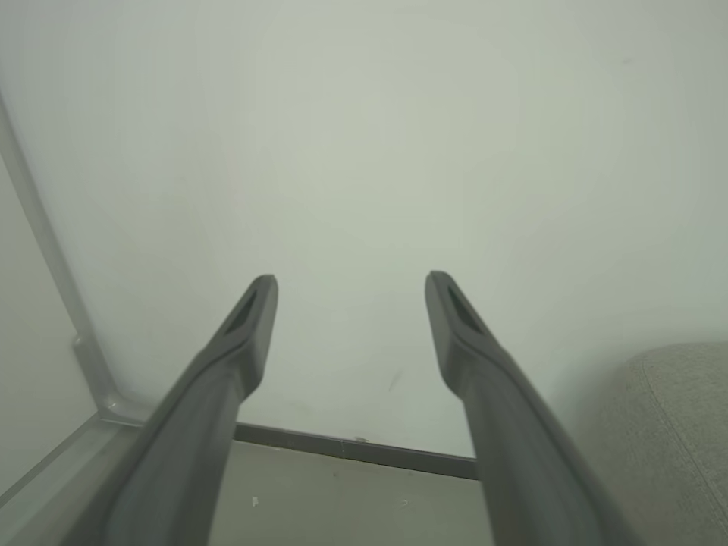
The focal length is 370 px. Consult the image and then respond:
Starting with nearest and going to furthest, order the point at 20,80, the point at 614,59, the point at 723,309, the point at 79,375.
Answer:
the point at 614,59 → the point at 723,309 → the point at 20,80 → the point at 79,375

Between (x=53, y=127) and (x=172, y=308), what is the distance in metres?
0.335

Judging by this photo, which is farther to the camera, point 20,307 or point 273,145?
point 20,307

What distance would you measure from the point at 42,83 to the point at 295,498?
759 millimetres

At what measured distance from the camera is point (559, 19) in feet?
1.157

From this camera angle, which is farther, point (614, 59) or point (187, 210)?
point (187, 210)

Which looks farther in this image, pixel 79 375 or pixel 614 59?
pixel 79 375

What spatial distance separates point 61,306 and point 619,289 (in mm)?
864

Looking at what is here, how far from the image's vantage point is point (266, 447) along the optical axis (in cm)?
72.1

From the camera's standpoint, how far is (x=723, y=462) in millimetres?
278

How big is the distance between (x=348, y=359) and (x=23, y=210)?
597mm

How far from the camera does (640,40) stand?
346 millimetres

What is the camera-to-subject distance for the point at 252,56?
1.393 feet

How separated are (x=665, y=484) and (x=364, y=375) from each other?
1.228 ft

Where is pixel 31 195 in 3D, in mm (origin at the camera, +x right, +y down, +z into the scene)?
(-561, -132, 577)

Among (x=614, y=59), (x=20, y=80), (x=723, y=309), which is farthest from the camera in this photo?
(x=20, y=80)

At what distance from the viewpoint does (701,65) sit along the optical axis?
1.128 ft

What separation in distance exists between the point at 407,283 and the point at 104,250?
51.5 cm

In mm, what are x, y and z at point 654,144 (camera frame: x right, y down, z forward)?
(282, -125, 379)

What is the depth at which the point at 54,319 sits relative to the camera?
0.625m

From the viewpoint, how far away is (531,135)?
400mm

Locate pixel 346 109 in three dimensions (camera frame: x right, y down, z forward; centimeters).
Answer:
(-1.9, -18.8, 42.9)

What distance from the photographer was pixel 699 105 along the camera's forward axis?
357 millimetres
